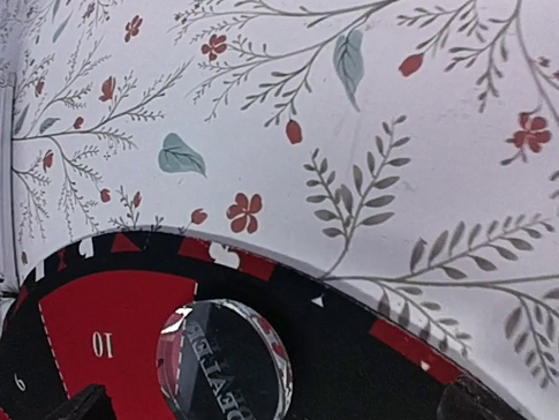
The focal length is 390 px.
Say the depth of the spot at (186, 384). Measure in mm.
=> approximately 145mm
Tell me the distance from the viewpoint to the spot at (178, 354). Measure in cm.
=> approximately 14.9cm
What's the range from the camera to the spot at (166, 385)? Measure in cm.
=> approximately 14.9cm
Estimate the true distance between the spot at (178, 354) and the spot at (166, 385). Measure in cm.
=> approximately 1.6cm
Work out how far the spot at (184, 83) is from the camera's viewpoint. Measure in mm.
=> approximately 177mm
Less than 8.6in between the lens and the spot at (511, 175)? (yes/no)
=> yes
